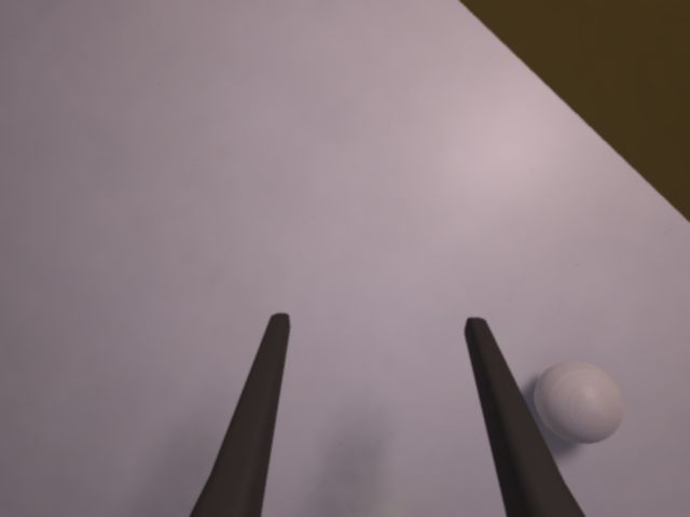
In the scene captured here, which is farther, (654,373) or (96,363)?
(96,363)

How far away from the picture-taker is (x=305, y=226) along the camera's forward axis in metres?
0.277

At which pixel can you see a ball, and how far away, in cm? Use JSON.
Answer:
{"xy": [579, 402], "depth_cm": 21.7}

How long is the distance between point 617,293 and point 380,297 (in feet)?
0.466

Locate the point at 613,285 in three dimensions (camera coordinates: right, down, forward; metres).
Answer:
(0.162, 0.017, 0.260)

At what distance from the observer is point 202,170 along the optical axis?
28.5 centimetres

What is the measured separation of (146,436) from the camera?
0.894ft

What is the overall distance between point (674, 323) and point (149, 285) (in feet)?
1.061

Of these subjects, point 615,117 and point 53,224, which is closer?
point 53,224

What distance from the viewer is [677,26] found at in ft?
1.451

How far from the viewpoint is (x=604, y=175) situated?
26.6 centimetres

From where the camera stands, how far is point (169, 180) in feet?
0.937

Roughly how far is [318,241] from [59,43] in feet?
0.753

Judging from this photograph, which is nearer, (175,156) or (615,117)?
(175,156)

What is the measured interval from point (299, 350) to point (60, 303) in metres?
0.161

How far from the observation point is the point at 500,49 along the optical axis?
0.277m

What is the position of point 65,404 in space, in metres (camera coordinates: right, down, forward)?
(-0.180, 0.094, 0.278)

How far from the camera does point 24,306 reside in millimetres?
286
